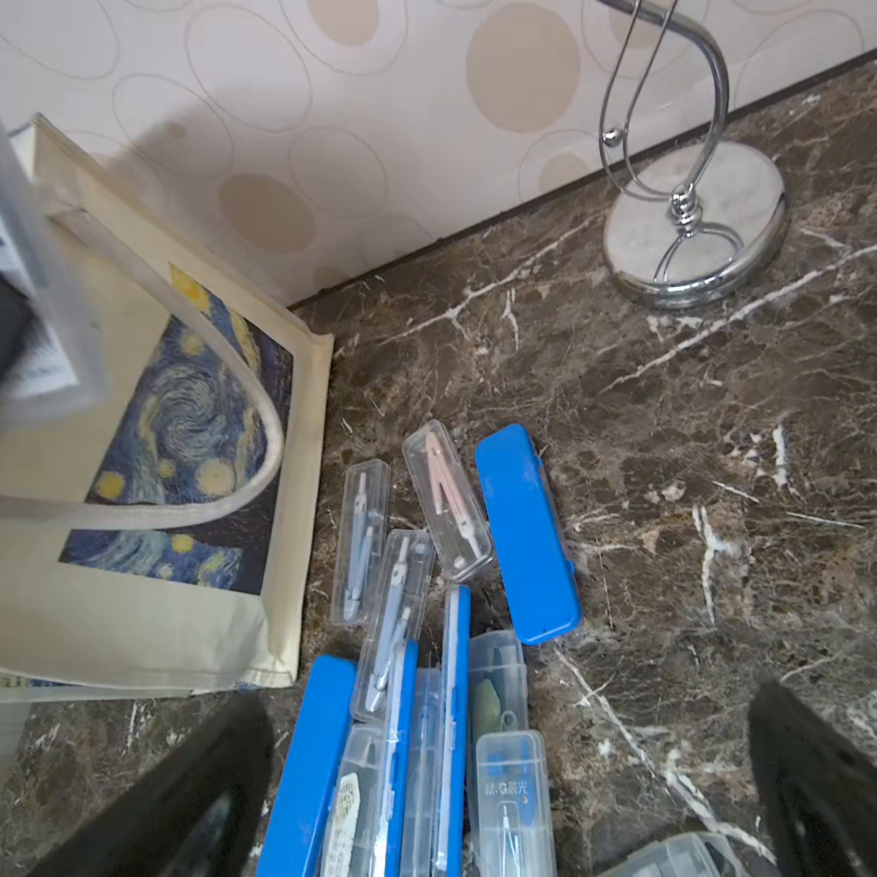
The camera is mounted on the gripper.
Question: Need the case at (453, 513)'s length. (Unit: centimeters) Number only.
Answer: 14

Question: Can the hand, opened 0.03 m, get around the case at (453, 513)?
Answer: No.

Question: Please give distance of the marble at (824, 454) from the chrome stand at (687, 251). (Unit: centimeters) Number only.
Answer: 18

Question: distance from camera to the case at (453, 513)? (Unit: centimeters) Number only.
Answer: 41

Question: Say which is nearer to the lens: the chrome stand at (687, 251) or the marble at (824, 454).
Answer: marble

